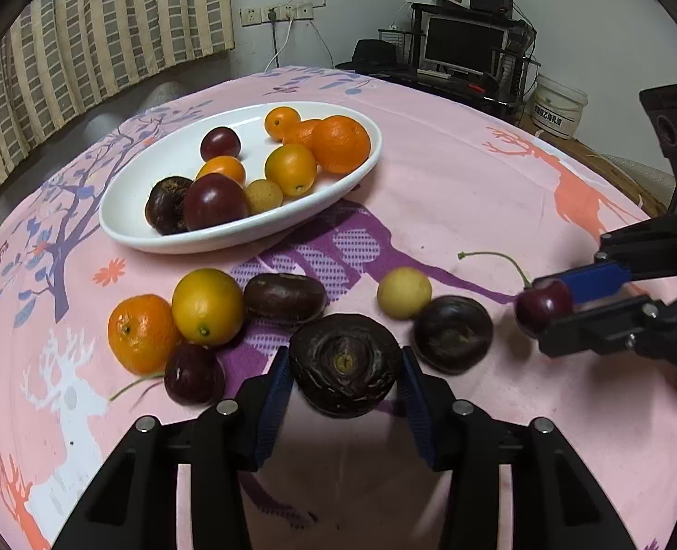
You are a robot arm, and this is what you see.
(1) Along the camera's viewing axis, how much farther is the small yellow fruit at column 404, row 291 than the cherry at column 194, row 373?
Solution: About 0.9 inches
(2) From the camera, how far is the yellow citrus at column 207, row 306?
Solution: About 4.4 inches
(3) Where along the depth axis is the wrinkled dark passion fruit at column 346, row 364, counting from the camera?
Solution: About 4.1 inches
(4) Tell me which of pixel column 315, row 373 and the white oval plate at column 132, row 221 sits nearer to the lens.
Solution: Pixel column 315, row 373
(5) How far away from the viewer does pixel column 462, row 329 sit?
Solution: About 4.3 inches
(6) Tell me whether pixel column 513, row 264 is closer to the camera than pixel column 479, row 217.
Solution: Yes
(7) How far back from the lens is pixel column 505, row 356?
Solution: About 4.7 inches
